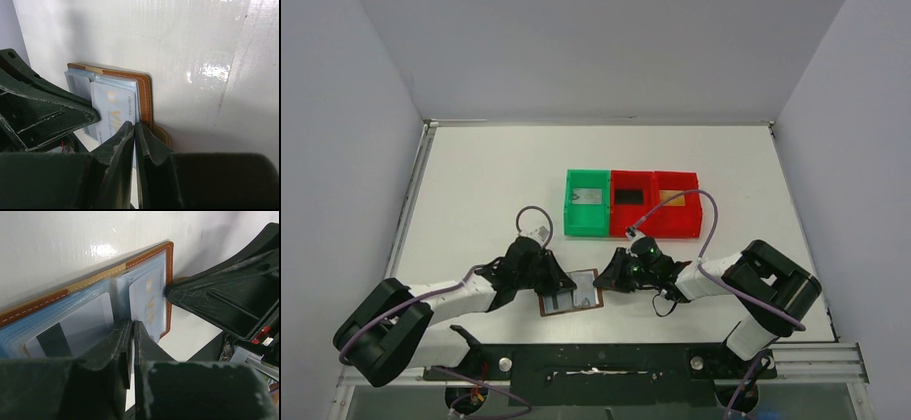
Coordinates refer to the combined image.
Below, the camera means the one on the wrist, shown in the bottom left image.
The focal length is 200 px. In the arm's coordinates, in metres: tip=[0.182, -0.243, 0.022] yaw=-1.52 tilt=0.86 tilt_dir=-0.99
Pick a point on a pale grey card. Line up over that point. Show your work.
Pale grey card: at (148, 299)
Going straight down, the gripper lands at: (119, 314)
Offset right in the image ≈ 0.023 m
Offset up in the image ≈ 0.009 m
Image right, in the arm's axes = (cos(yaw), sin(yaw)) = (cos(-1.52), sin(-1.52)) = (0.051, -0.999)
Image up, in the arm's axes = (-sin(yaw), cos(yaw)) = (0.999, 0.051)
Move = offset right · image right + offset up · image up = 0.023 · (0.051, -0.999) + 0.009 · (0.999, 0.051) = (0.010, -0.023) m
New position = tip + move = (0.182, -0.243) + (0.010, -0.023) = (0.192, -0.266) m
Distance to move = √(0.010² + (-0.023)²) = 0.025 m
Lined up before moving (within 0.02 m)? 0.025 ≥ 0.02, so no
